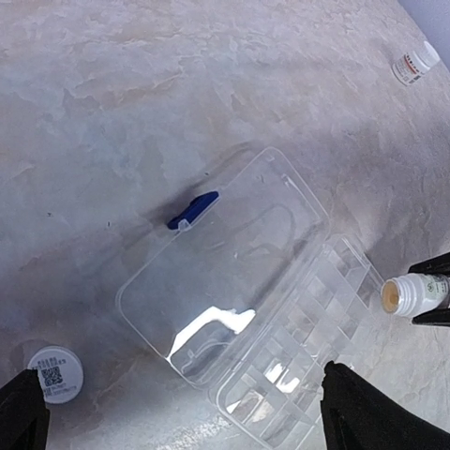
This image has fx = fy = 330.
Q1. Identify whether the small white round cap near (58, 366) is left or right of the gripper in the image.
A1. left

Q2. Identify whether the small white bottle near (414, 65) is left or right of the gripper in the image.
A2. right

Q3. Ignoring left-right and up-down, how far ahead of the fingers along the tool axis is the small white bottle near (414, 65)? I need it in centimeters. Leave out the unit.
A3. 27.3

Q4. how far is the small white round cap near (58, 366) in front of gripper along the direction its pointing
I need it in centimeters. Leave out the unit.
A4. 2.7

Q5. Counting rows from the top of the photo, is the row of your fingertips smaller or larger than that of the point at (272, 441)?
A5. smaller

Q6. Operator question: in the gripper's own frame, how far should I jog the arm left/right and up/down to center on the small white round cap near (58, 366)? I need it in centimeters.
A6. 5.4 to the left and 2.5 down

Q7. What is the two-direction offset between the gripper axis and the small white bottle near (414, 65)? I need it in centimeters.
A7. 27.3 to the right and 12.9 up

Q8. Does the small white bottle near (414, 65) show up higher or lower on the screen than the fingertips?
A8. higher

